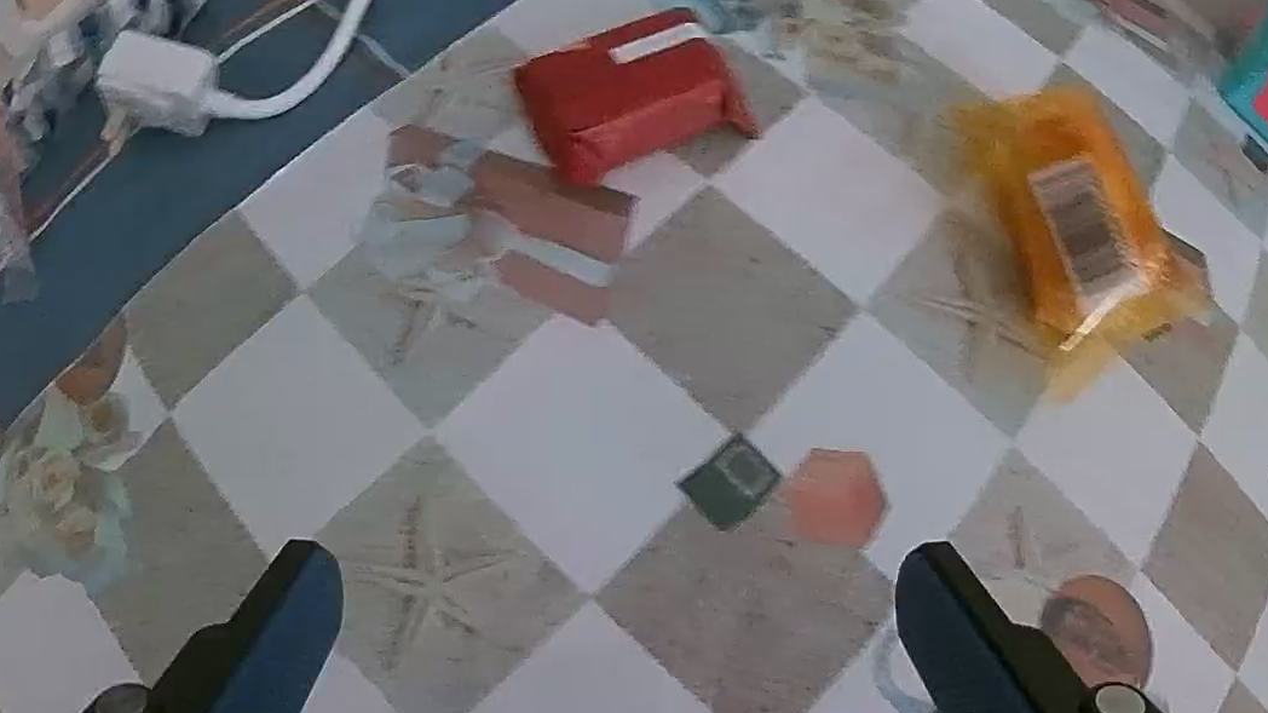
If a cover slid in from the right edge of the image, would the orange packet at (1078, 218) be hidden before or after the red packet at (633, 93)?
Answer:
before
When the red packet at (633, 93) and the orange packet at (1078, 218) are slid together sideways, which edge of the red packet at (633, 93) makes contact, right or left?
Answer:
right
